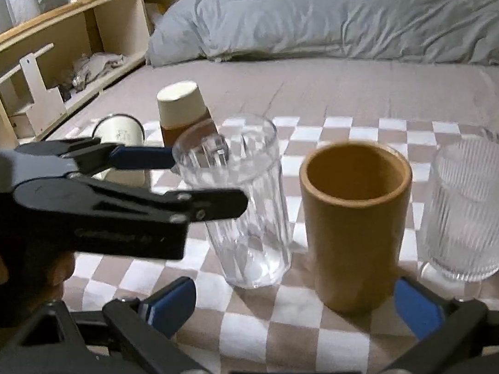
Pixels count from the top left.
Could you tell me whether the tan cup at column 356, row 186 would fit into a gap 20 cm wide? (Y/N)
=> Y
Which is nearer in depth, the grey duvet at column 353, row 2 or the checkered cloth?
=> checkered cloth
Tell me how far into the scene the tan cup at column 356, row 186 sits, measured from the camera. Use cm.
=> 24.7
